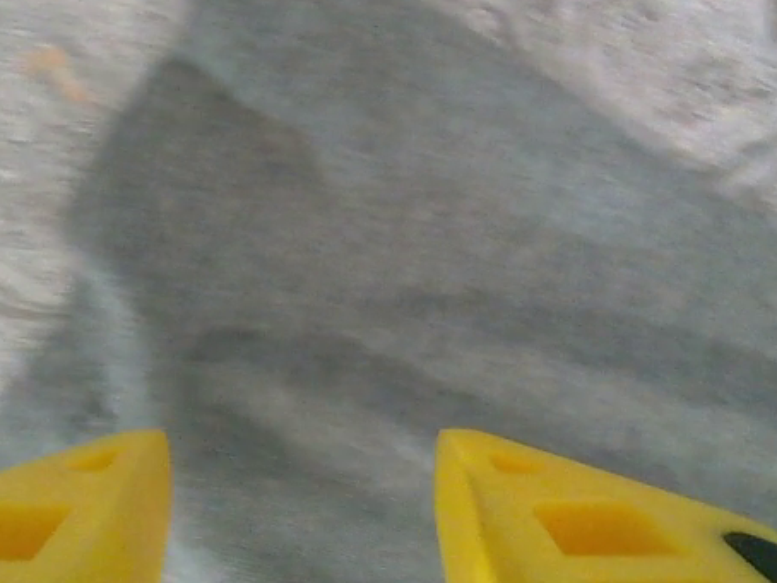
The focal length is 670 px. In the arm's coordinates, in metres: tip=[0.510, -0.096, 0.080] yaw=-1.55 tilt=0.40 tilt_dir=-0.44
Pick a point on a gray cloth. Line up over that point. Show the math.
Gray cloth: pixel (361, 238)
Spot straight below the gripper: (253, 350)
Gap right in the picture ≈ 0.025 m
Gap up in the picture ≈ 0.024 m
Picture right, in the arm's axes = (cos(yaw), sin(yaw)) = (cos(-1.55), sin(-1.55)) = (0.021, -1.000)
Picture up, in the arm's axes = (-sin(yaw), cos(yaw)) = (1.000, 0.021)
Move = gap right * picture right + gap up * picture up = 0.025 * (0.021, -1.000) + 0.024 * (1.000, 0.021) = (0.025, -0.024) m
Target = tip + move = (0.510, -0.096) + (0.025, -0.024) = (0.535, -0.120) m
Length of the move = sqrt(0.025^2 + (-0.024)^2) = 0.035 m
Lined up to begin with (within 0.02 m)? 0.035 >= 0.02, so no
